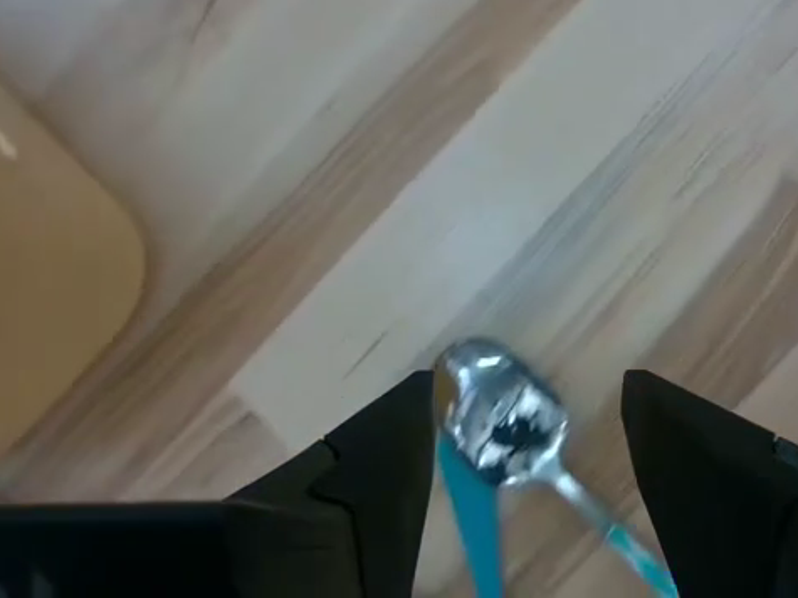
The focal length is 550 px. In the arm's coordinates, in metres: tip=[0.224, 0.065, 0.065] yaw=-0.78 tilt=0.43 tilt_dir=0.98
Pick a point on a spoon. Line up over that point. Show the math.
Spoon: at (499, 412)
Spot straight below the gripper: (531, 373)
Offset right in the picture ≈ -0.011 m
Offset up in the picture ≈ -0.013 m
Picture right, in the arm's axes = (cos(yaw), sin(yaw)) = (cos(-0.78), sin(-0.78)) = (0.711, -0.703)
Picture up, in the arm's axes = (-sin(yaw), cos(yaw)) = (0.703, 0.711)
Move = offset right × picture right + offset up × picture up = -0.011 × (0.711, -0.703) + (-0.013) × (0.703, 0.711) = (-0.017, -0.002) m
New position = tip + move = (0.224, 0.065) + (-0.017, -0.002) = (0.207, 0.063) m
Distance to move = √((-0.017)² + (-0.002)²) = 0.017 m
Lined up before the move (within 0.02 m)? 0.017 < 0.02, so yes
